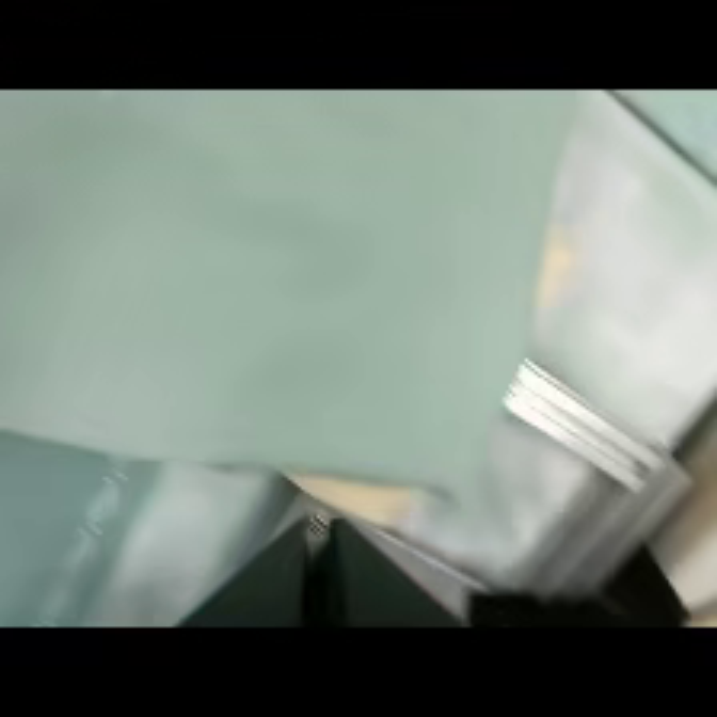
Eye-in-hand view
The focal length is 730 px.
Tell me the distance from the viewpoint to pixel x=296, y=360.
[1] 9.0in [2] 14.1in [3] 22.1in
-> 2
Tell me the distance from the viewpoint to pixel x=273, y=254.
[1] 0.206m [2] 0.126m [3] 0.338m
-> 3
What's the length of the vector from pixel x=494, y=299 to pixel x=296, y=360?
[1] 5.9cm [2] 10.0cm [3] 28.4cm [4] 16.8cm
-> 2
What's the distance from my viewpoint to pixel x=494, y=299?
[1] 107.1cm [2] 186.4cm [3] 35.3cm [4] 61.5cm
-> 3
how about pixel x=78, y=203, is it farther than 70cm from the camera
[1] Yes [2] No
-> 2
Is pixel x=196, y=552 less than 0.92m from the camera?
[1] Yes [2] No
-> 1
